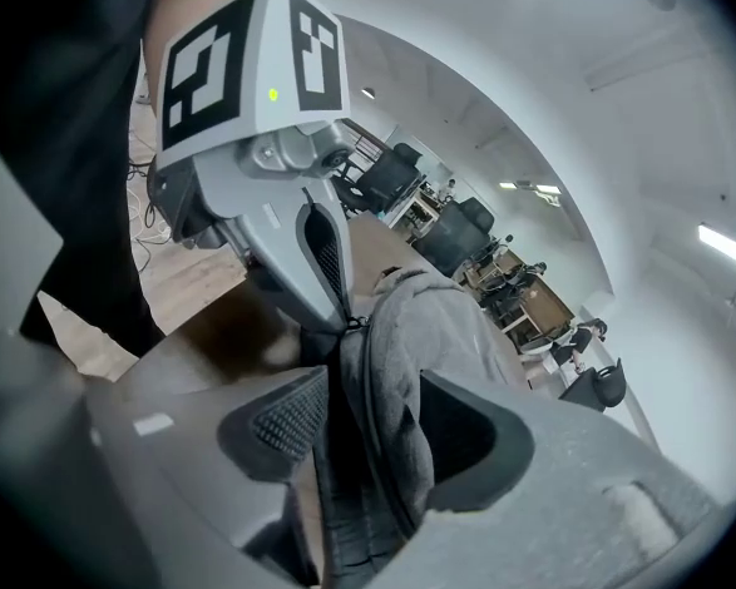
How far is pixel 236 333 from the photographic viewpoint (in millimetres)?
150

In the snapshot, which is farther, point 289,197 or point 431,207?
point 431,207

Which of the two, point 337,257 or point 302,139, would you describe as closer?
point 302,139

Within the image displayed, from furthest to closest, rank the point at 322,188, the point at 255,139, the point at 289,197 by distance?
the point at 322,188 > the point at 289,197 > the point at 255,139

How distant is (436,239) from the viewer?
152.5 centimetres

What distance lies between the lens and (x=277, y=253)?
0.297 ft

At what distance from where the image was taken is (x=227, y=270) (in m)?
0.93

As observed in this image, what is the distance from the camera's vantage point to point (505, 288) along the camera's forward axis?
10.537 feet

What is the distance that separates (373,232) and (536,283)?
471.2 cm

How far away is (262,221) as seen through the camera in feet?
0.27

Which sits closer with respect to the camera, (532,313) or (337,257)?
(337,257)

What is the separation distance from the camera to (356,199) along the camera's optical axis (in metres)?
1.58

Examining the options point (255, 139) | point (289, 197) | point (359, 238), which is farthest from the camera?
point (359, 238)

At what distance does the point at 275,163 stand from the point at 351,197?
1.69m

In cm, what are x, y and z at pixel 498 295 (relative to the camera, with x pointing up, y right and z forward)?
(-5.0, 256.0, 329.0)

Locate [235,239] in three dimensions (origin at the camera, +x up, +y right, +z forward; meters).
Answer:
(0.027, -0.070, 0.085)

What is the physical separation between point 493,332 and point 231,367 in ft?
2.31

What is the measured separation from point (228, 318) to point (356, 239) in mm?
296

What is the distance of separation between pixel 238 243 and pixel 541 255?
217.51 inches

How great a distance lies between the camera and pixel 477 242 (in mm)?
1430

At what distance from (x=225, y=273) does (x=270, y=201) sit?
1117mm

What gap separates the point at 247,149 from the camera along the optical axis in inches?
2.35

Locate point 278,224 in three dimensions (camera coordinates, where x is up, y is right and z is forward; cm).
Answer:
(3.6, -4.7, 9.0)
